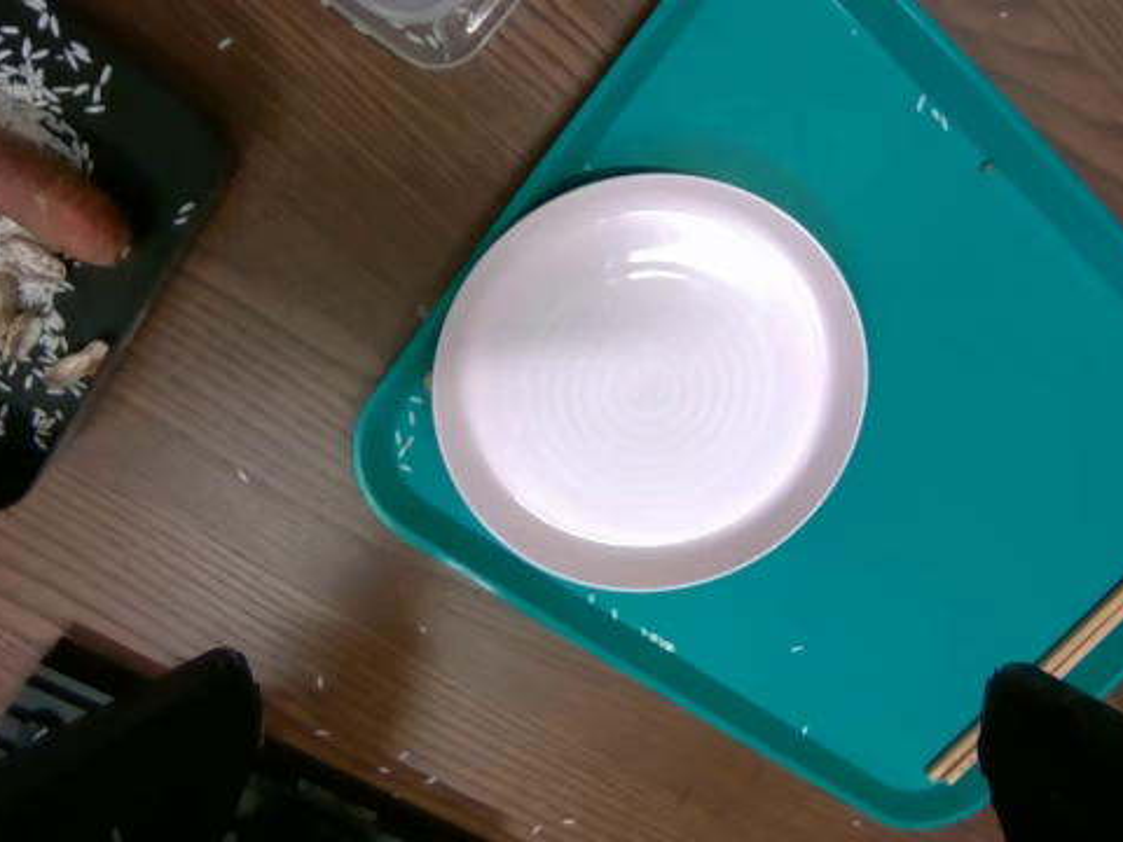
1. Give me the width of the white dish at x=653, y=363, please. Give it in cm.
19.1 cm
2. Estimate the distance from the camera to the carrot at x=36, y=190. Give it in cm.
25.9 cm
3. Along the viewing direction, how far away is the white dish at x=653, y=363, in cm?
33.6 cm
